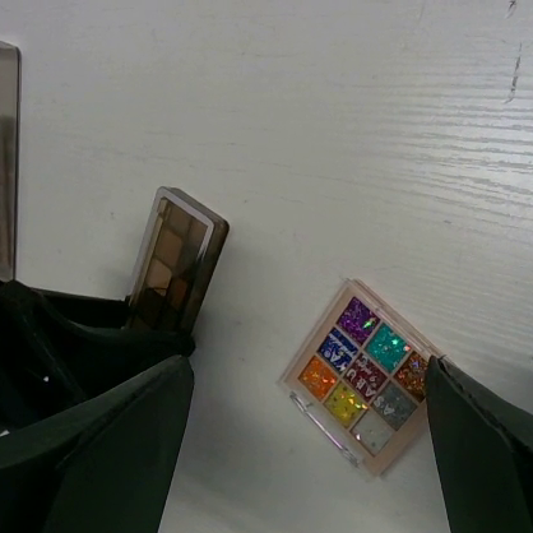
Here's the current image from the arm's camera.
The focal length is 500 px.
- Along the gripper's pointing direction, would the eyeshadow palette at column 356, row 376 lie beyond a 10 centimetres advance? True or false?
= false
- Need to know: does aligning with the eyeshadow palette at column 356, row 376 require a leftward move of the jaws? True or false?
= false
